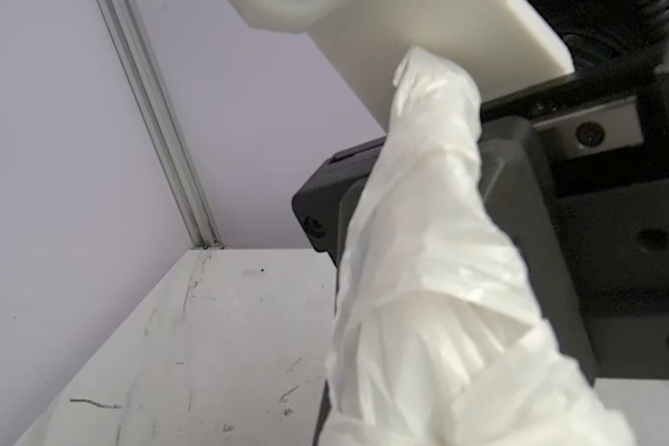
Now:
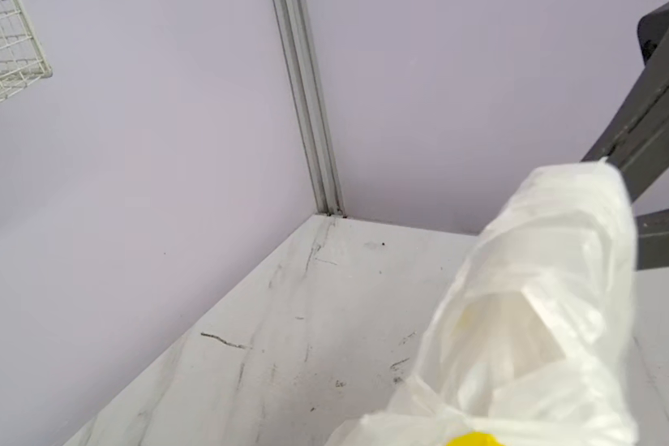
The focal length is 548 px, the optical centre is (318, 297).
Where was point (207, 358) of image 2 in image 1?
[79, 426]
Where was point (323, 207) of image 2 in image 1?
[199, 241]
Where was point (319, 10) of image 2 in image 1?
[160, 38]
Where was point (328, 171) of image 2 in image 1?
[198, 202]
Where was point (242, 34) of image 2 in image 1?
[77, 68]
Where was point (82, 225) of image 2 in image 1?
out of view
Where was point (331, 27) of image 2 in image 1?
[176, 53]
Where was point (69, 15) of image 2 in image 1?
out of view
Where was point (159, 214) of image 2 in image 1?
[1, 275]
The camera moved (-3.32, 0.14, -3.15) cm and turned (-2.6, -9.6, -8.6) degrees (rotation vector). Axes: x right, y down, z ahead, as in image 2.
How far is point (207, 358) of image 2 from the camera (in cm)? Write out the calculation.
Match in image 1: (79, 426)
Lens distortion: small, but non-square pixels can throw off triangulation
Depth ≈ 60.7 cm
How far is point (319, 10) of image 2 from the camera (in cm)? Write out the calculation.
Match in image 1: (160, 38)
Lens distortion: small, but non-square pixels can throw off triangulation
Depth ≈ 71.5 cm
